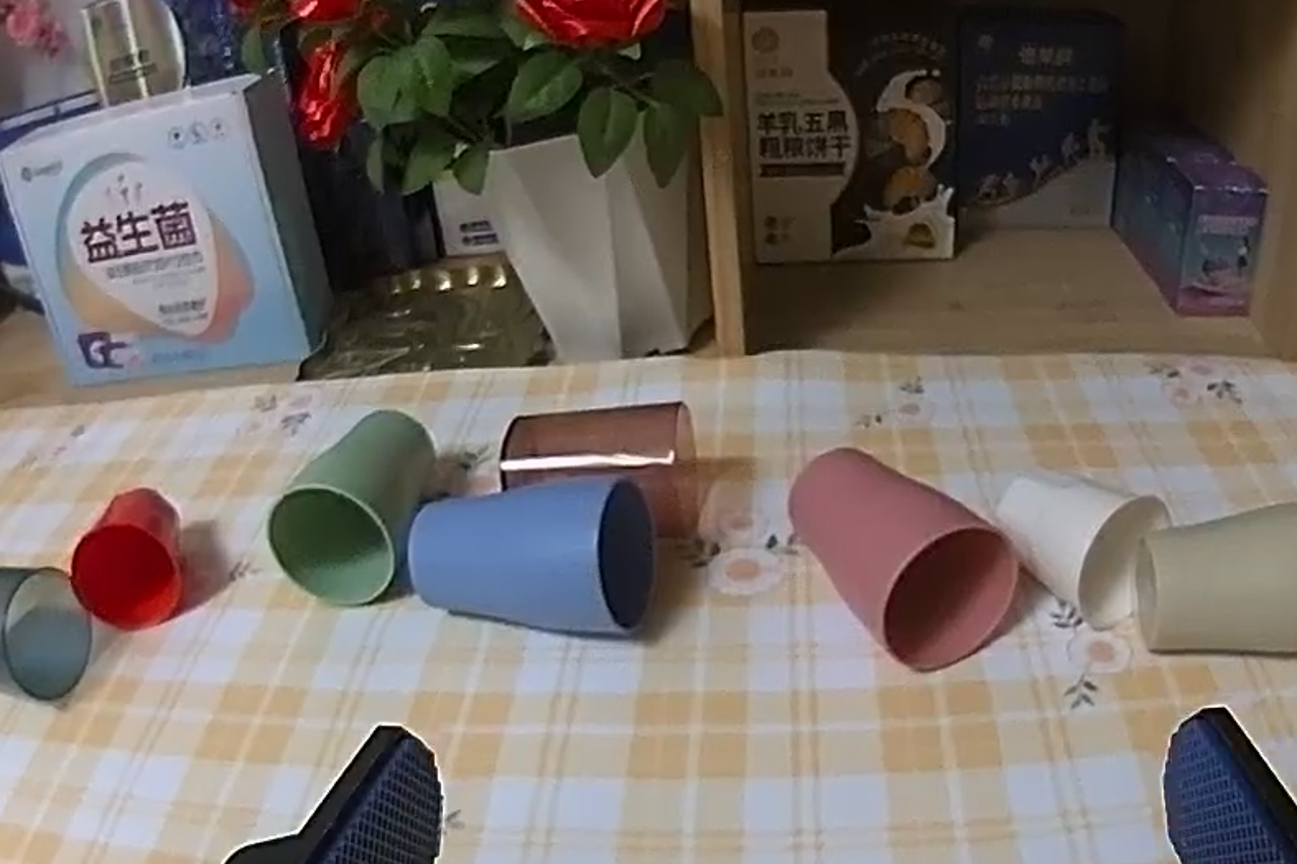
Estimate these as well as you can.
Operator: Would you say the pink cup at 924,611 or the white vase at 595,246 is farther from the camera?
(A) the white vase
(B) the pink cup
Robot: (A)
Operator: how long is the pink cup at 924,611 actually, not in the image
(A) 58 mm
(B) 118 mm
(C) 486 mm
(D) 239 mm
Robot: (B)
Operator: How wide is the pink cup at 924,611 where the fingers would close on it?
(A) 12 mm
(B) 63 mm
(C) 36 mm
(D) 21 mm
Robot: (B)
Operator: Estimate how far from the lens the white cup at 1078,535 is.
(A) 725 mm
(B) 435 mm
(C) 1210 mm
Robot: (B)
